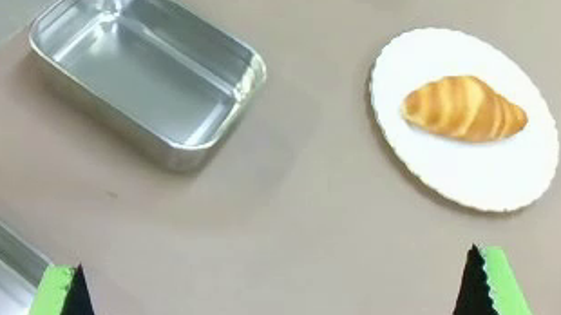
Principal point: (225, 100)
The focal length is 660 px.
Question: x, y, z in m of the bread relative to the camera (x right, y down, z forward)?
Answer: (0.232, 0.007, 0.611)

